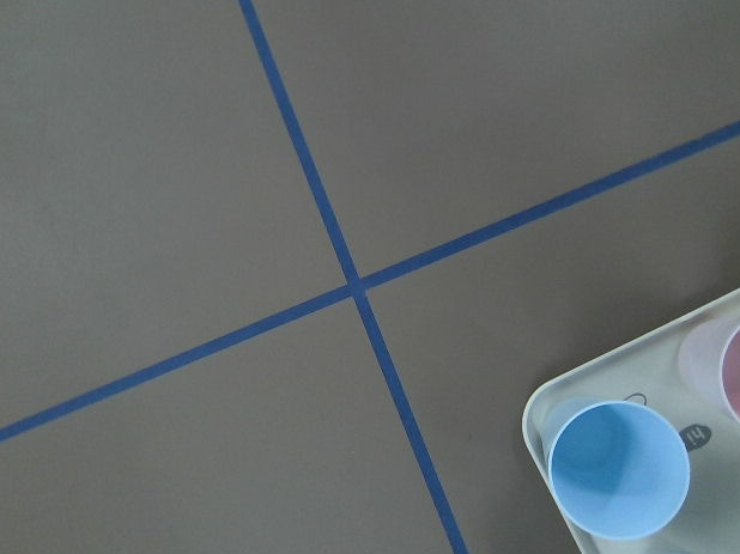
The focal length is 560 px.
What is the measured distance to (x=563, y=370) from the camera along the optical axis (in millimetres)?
402

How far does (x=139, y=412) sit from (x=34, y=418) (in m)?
0.091

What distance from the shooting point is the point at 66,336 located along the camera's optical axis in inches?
17.92

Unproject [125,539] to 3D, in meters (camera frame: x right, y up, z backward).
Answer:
(-0.193, -0.206, -0.436)

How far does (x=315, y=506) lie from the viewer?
1.374 feet

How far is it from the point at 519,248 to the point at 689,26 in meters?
0.205

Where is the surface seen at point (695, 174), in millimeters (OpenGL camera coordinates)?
(235, 74, -400)

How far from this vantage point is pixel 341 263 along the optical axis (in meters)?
0.429

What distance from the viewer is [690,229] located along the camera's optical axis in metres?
0.398

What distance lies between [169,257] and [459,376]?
24.7 centimetres

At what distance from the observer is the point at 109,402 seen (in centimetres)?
44.6

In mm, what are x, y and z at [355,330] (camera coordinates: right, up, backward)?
(-11, -41, -425)

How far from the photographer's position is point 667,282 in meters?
0.398

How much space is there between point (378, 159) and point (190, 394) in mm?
235

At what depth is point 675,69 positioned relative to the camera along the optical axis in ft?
1.336

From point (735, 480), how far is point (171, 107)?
507mm

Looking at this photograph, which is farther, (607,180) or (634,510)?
(607,180)

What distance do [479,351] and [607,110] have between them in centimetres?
20.2

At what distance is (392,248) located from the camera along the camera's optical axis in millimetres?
426

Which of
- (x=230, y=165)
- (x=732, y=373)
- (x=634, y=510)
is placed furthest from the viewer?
(x=230, y=165)

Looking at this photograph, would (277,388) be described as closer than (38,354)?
Yes

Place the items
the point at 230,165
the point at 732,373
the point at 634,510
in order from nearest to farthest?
the point at 634,510
the point at 732,373
the point at 230,165

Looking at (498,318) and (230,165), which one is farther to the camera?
(230,165)
